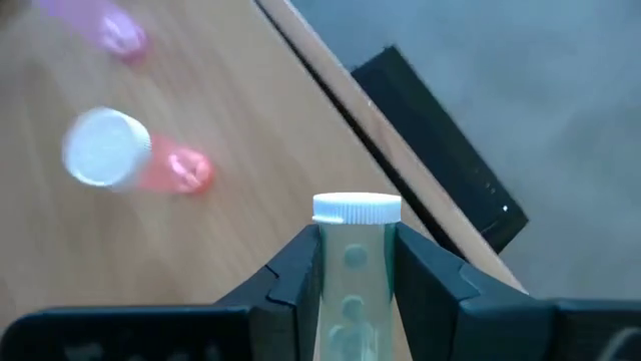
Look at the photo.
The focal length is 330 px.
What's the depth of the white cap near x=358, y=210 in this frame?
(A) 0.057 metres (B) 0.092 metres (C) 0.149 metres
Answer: B
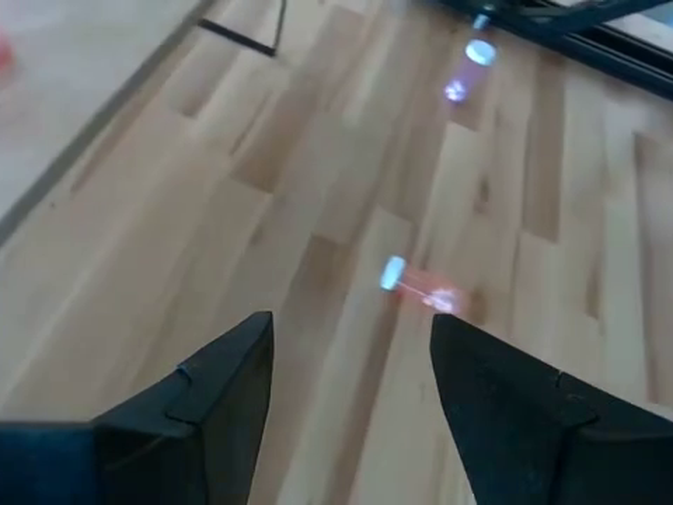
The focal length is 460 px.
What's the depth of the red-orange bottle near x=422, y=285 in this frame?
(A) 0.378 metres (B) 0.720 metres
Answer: A
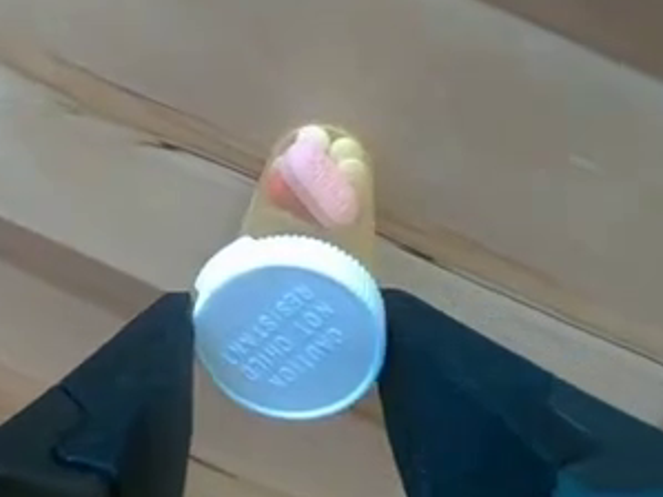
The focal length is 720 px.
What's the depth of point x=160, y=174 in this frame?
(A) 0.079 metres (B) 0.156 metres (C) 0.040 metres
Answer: B
